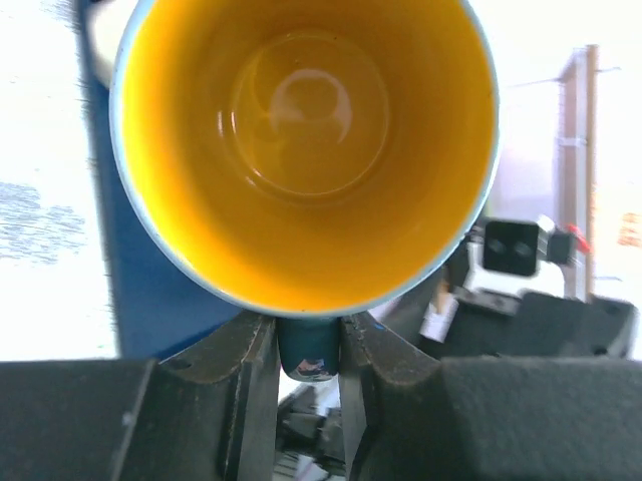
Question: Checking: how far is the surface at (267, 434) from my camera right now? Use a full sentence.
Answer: From where the picture was taken, the surface at (267, 434) is about 0.087m away.

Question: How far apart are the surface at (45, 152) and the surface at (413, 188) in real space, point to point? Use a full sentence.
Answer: The segment joining the surface at (45, 152) and the surface at (413, 188) has a length of 0.325m.

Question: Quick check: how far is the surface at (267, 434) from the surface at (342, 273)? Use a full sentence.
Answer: The surface at (267, 434) and the surface at (342, 273) are 0.044m apart.

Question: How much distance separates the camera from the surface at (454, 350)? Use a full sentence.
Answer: The depth of the surface at (454, 350) is 0.259m.

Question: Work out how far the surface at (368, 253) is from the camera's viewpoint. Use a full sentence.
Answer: In camera coordinates, the surface at (368, 253) has a depth of 0.113m.

